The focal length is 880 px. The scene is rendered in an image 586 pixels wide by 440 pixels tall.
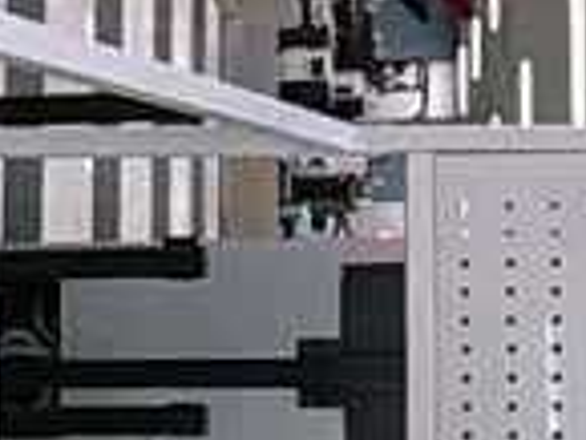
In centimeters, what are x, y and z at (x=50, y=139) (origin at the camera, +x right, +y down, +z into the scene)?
(-14.5, -4.8, 52.9)

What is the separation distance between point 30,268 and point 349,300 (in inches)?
26.55

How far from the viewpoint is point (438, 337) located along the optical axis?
48.7cm

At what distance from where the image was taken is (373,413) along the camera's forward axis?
1424 mm

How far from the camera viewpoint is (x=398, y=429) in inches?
56.83

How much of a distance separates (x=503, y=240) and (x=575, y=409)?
4.00 inches

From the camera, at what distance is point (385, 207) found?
7.633m

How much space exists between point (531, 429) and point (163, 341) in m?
1.786

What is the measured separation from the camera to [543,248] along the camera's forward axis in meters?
0.487

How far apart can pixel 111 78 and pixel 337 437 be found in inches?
73.04

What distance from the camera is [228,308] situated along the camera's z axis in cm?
218.3

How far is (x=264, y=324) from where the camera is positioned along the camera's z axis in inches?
85.16

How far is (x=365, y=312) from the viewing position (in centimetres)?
145.2

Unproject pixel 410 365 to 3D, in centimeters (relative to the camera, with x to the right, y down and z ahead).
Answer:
(6.5, 8.2, 48.6)

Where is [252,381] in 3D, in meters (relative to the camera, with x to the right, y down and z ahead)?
(-0.065, 0.261, 1.391)

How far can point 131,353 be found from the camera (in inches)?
86.39
